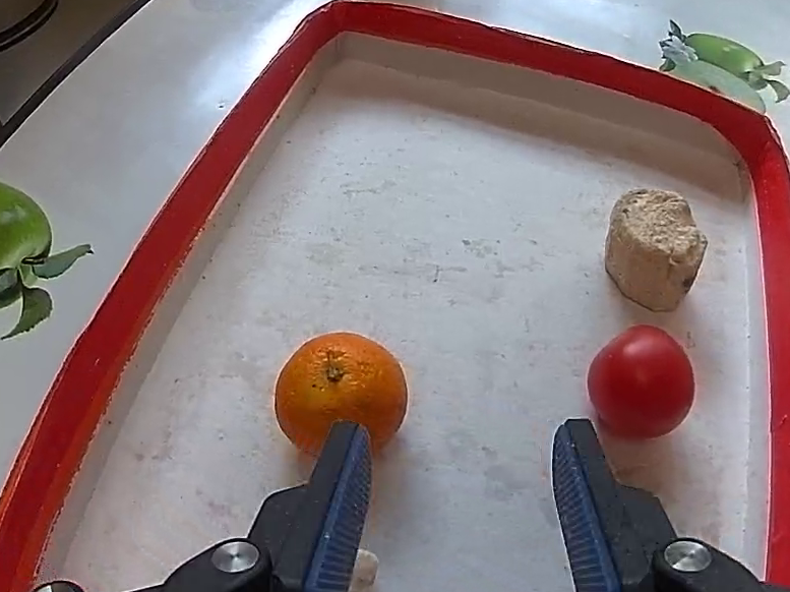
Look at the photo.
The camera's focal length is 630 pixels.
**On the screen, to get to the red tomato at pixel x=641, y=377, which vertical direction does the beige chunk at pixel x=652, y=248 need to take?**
down

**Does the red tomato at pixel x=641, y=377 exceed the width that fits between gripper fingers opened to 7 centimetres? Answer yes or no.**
no

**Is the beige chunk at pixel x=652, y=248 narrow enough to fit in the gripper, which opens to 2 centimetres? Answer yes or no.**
no

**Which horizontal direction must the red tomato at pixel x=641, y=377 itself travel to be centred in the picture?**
left

